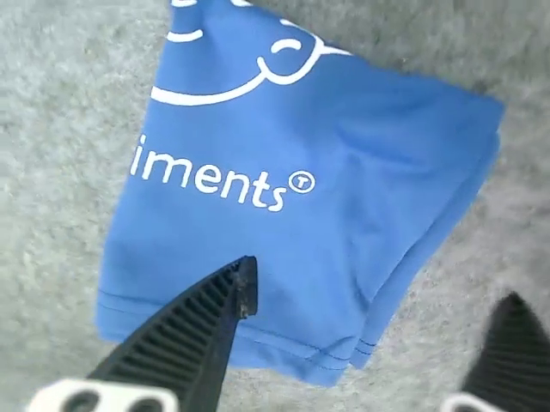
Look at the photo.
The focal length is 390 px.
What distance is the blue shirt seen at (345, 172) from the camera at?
179 mm
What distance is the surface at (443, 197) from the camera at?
189 mm
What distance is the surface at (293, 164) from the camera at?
182 mm
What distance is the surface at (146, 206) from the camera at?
204 mm
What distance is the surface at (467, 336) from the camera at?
217 mm
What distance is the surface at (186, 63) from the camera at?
180 mm
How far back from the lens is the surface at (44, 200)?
214 mm
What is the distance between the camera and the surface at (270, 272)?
208 mm
